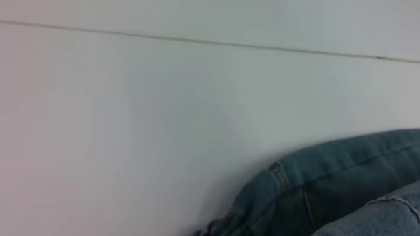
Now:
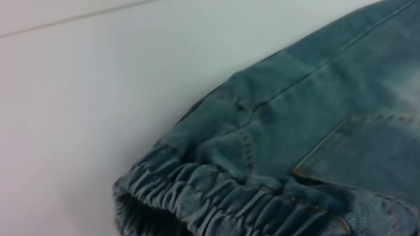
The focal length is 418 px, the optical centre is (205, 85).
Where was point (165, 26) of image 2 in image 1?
[238, 75]
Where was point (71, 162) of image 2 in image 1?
[130, 171]
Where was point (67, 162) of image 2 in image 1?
[126, 169]
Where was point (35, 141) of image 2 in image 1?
[103, 140]
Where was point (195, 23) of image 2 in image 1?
[264, 81]
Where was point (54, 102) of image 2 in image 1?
[128, 110]
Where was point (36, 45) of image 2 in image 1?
[124, 53]
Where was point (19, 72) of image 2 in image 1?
[104, 72]
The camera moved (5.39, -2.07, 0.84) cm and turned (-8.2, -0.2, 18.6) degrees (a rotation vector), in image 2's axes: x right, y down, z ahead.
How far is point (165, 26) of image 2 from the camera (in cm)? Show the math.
In image 1: (238, 75)
Lens distortion: small
Corrected for the turn = (238, 75) rotated by (8.2, 0.2, -18.6) degrees = (225, 5)
Parallax in x = 225 - 165 = 60 px
Pixels from centre = 225 - 205 = 20 px
Depth = (focal length * move right - pixels from centre * move ahead) / parallax = (418 * 5.39 - 20 * 0.84) / 60 = (2253.02 - 16.8) / 60 = 2236.22 / 60 = 37.3 cm
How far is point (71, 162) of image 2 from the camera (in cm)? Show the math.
In image 1: (130, 171)
Lens distortion: small
Corrected for the turn = (130, 171) rotated by (8.2, 0.2, -18.6) degrees = (154, 130)
Parallax in x = 154 - 71 = 83 px
Pixels from centre = 154 - 205 = -51 px
Depth = (focal length * move right - pixels from centre * move ahead) / parallax = (418 * 5.39 - (-51) * 0.84) / 83 = (2253.02 - (-42.84)) / 83 = 2295.86 / 83 = 27.7 cm
